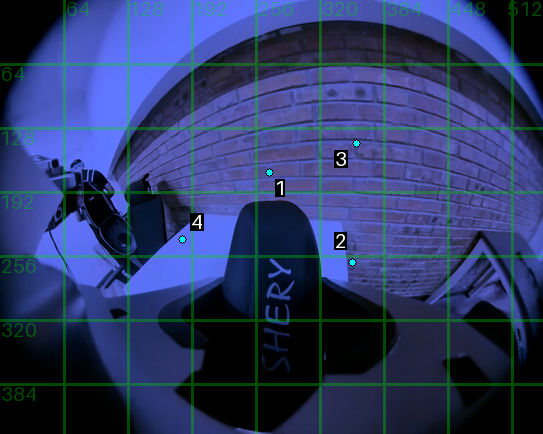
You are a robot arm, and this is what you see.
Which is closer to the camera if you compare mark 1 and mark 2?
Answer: mark 1
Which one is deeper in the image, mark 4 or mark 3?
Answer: mark 4
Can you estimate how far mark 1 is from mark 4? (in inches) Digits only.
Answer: 21
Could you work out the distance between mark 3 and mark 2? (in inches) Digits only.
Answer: 22
